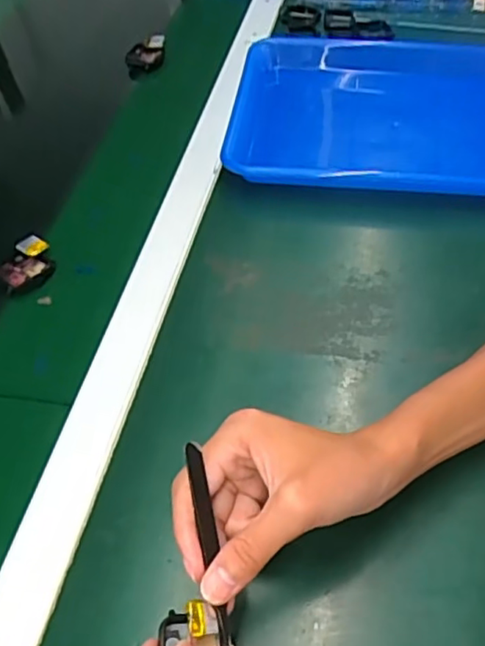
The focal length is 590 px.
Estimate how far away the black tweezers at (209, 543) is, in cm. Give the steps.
Opposite edges: (190, 442), (227, 644)
Physical span across the view ≈ 10.8 cm
Apparent span = √((227 − 190)² + (644 − 442)²) = 205 px
Depth = focal length × physical span ÷ apparent span = 590 × 10.8 ÷ 205 = 31.1 cm
